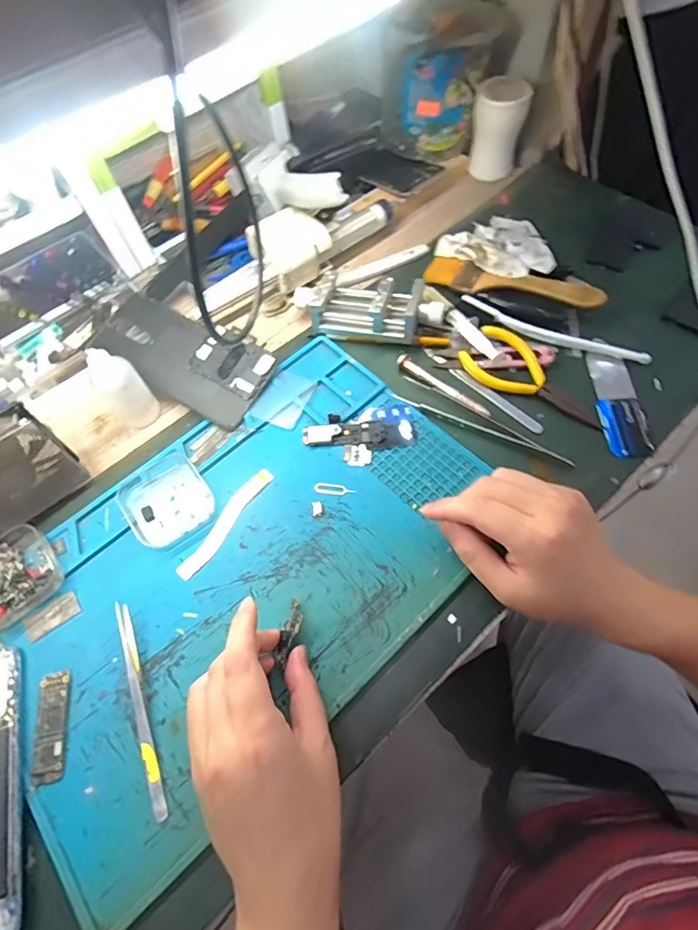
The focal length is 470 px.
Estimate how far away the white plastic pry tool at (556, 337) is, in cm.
42.9
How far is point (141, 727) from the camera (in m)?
0.302
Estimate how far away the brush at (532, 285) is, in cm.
45.2
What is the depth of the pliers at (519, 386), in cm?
40.2
